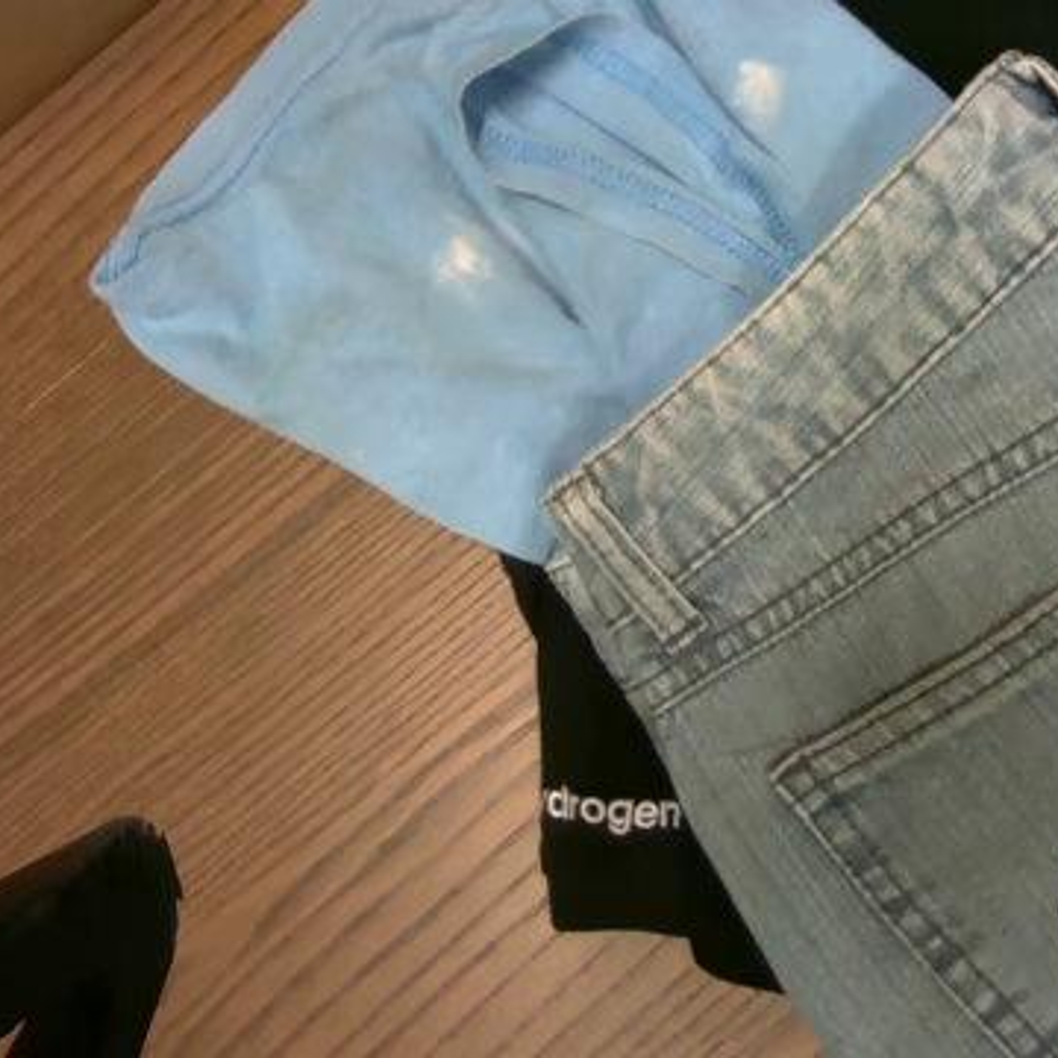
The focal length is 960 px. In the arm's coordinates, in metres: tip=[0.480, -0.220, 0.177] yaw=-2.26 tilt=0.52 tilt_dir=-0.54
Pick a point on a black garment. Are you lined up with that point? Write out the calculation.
Black garment: at (630, 871)
Going straight down, the gripper lands at: (669, 714)
Offset right in the image ≈ -0.011 m
Offset up in the image ≈ -0.044 m
Image right, in the arm's axes = (cos(yaw), sin(yaw)) = (cos(-2.26), sin(-2.26)) = (-0.636, -0.772)
Image up, in the arm's axes = (-sin(yaw), cos(yaw)) = (0.772, -0.636)
Move = offset right × image right + offset up × image up = -0.011 × (-0.636, -0.772) + (-0.044) × (0.772, -0.636) = (-0.027, 0.036) m
Target = tip + move = (0.480, -0.220) + (-0.027, 0.036) = (0.453, -0.184) m
Length of the move = √((-0.027)² + 0.036²) = 0.045 m
Lined up (within 0.02 m)? 0.045 ≥ 0.02, so no
